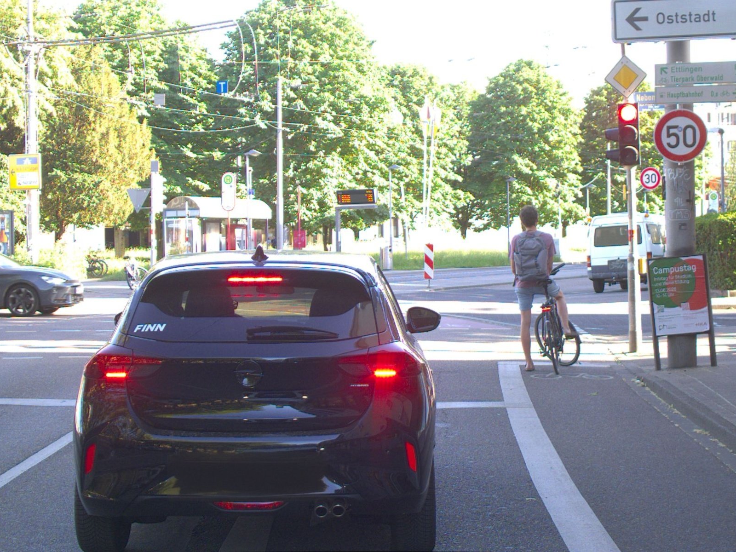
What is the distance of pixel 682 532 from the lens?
8.27 metres

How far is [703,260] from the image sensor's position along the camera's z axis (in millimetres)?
38272

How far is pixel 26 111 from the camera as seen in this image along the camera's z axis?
2331 inches

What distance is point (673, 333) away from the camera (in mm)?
24983

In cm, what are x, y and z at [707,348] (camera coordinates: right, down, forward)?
(458, 97, 2131)

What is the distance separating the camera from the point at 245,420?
6.97 meters

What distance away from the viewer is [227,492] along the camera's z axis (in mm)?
6861

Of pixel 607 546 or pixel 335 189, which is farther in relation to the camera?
pixel 335 189

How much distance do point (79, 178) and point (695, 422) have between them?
51357mm

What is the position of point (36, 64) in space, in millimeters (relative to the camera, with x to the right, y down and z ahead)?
(-10499, -6640, 49760)

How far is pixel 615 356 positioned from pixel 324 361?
1384cm

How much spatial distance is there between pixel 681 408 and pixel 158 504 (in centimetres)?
819

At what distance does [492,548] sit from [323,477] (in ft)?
4.56

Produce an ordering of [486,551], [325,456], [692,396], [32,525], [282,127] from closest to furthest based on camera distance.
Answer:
1. [325,456]
2. [486,551]
3. [32,525]
4. [692,396]
5. [282,127]

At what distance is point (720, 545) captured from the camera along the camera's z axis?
794 cm

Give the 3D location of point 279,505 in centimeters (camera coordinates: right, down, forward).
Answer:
(-39, 99, 687)

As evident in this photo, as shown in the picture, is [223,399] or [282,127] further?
[282,127]

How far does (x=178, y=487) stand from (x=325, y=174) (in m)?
69.5

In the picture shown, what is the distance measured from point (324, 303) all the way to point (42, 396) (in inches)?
323

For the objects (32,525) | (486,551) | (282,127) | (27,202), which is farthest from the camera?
(282,127)

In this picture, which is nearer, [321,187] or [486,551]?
[486,551]

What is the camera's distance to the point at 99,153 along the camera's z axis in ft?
208

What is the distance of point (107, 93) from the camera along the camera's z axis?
206ft
